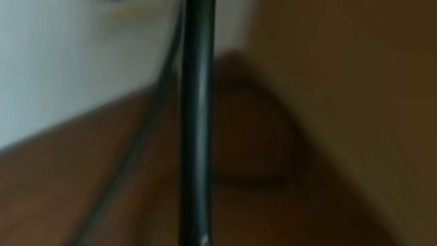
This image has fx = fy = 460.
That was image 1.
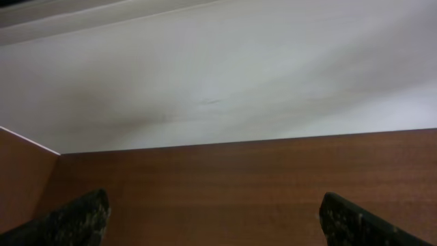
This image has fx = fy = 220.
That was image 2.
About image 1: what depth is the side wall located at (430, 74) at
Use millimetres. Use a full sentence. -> The distance from the camera to the side wall located at (430, 74) is 455 mm.
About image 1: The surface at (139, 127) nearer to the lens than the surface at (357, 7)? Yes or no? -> No.
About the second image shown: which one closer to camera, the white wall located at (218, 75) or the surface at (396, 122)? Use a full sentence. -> Weighing the white wall located at (218, 75) against the surface at (396, 122) for camera distance, the nearer is the white wall located at (218, 75).
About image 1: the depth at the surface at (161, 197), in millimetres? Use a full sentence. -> The photo places the surface at (161, 197) at a depth of 568 mm.
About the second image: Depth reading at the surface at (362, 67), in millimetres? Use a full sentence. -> The surface at (362, 67) sits 337 mm from the camera.
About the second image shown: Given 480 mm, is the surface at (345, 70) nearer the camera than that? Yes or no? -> Yes.
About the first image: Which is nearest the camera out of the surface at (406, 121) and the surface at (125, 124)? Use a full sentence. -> When the surface at (406, 121) and the surface at (125, 124) are compared by distance to the camera, the closer is the surface at (406, 121).
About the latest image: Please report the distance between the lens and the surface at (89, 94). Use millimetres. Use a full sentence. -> Relative to the camera, the surface at (89, 94) sits at a depth of 417 mm.
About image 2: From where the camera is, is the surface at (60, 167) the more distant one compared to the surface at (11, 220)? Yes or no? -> Yes.
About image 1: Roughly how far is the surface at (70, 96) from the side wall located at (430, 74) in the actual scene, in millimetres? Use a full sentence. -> The straight-line distance between the surface at (70, 96) and the side wall located at (430, 74) is 410 mm.
